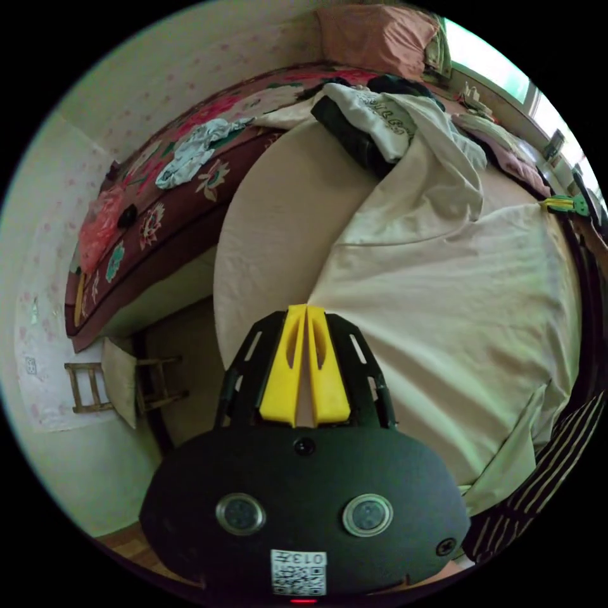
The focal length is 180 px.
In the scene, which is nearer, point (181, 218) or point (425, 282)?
point (425, 282)

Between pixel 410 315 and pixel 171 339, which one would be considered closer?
pixel 410 315

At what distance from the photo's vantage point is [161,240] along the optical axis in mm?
421

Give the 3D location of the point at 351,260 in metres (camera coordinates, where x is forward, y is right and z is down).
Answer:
(0.233, 0.060, -0.066)

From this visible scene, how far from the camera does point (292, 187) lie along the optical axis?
0.857 ft

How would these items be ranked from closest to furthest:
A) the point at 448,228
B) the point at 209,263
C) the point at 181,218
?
the point at 448,228 → the point at 181,218 → the point at 209,263

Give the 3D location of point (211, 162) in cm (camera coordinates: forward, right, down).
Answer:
(39.8, -30.4, -46.3)

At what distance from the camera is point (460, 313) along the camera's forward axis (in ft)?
0.637

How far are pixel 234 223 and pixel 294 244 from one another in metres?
0.121

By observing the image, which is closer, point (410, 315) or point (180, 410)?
point (410, 315)

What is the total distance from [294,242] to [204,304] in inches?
45.08

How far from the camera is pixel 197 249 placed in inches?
20.41

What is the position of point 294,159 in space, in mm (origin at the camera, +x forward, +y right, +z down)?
(274, -25, -289)

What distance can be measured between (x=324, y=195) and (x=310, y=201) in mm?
26

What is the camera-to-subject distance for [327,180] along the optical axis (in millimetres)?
252

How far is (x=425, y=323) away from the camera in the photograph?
20.4cm

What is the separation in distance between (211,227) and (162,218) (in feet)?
0.576

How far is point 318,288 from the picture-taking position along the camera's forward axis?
22.9 cm

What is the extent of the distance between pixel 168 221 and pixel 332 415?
62.4cm

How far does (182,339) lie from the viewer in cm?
114.6

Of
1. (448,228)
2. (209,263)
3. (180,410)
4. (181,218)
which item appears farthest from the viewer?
(180,410)

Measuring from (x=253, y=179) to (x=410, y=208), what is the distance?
289 mm

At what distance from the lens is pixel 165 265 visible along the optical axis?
1.659 feet
